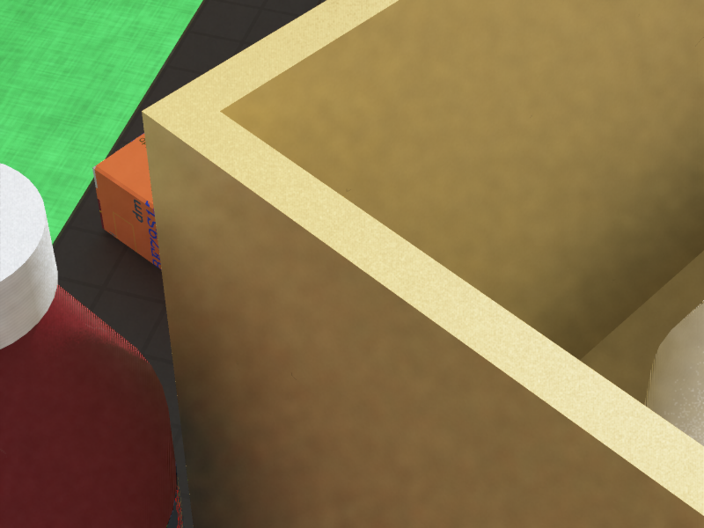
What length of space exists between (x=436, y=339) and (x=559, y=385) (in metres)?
0.019

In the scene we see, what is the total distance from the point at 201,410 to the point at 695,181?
0.607ft

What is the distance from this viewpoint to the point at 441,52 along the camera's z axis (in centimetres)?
26.0

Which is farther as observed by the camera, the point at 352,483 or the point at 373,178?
the point at 373,178

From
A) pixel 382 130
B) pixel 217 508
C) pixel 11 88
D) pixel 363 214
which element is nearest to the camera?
pixel 363 214

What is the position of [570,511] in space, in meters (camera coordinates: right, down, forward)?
(0.029, 0.033, 0.192)

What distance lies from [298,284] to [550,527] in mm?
51

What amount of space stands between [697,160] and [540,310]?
6.6cm

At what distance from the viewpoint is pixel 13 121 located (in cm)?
177.5

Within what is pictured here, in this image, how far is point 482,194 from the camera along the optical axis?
0.303 metres

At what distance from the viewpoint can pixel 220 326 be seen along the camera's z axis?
24.1 cm

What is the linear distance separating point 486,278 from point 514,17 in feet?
0.243

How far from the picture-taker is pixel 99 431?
0.228 metres

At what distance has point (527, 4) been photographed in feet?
0.898

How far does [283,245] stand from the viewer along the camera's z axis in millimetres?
211

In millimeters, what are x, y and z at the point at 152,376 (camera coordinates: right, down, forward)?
(-35, 20, 251)

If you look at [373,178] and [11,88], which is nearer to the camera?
[373,178]

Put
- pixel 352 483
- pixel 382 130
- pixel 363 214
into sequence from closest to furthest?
1. pixel 363 214
2. pixel 352 483
3. pixel 382 130

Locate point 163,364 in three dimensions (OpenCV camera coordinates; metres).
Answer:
(-0.053, 0.028, 0.405)

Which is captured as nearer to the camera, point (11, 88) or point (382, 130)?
point (382, 130)

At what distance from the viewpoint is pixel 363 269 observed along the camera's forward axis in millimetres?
198

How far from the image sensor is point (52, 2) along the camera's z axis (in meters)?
1.943

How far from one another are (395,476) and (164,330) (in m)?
0.199
